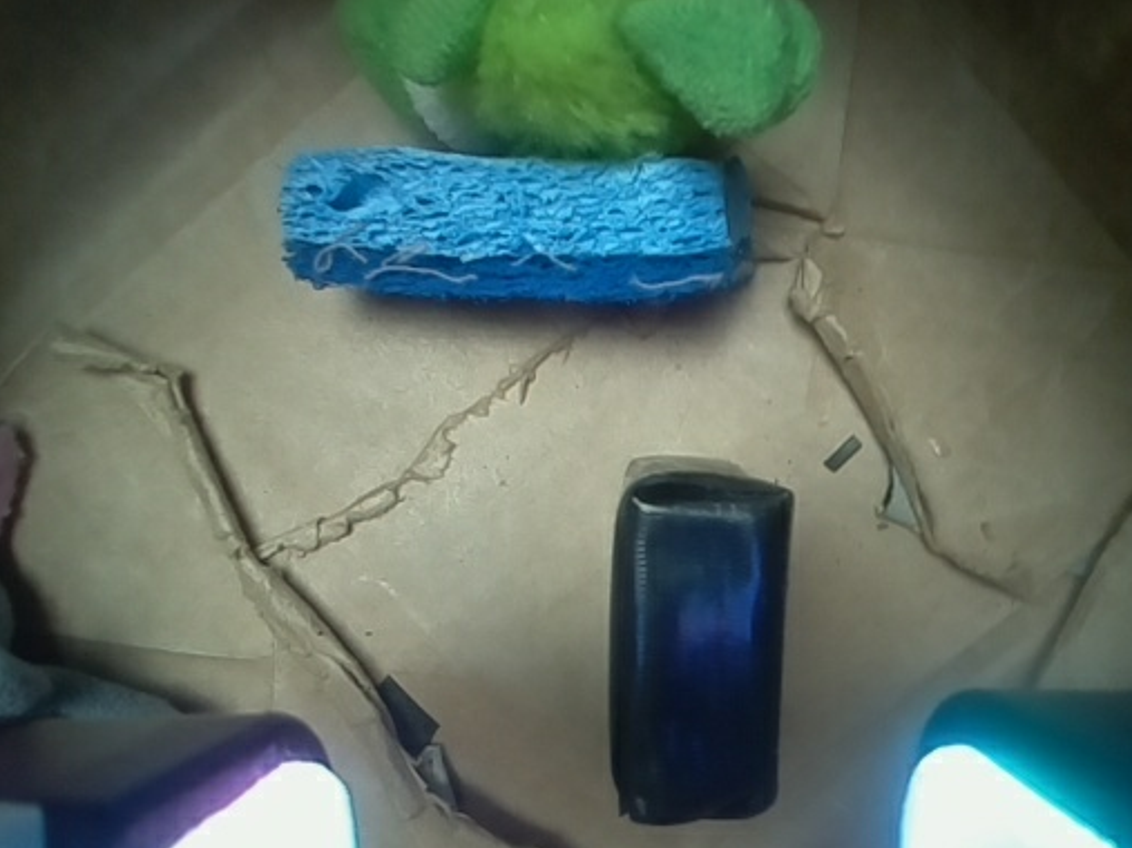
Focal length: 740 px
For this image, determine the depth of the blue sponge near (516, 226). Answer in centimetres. 10.6
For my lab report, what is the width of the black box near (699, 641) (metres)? 0.023
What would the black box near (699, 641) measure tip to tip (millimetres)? 48
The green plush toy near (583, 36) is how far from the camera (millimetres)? 85
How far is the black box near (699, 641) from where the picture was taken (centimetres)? 9.7
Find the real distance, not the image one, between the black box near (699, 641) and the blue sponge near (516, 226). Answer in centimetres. 6.4
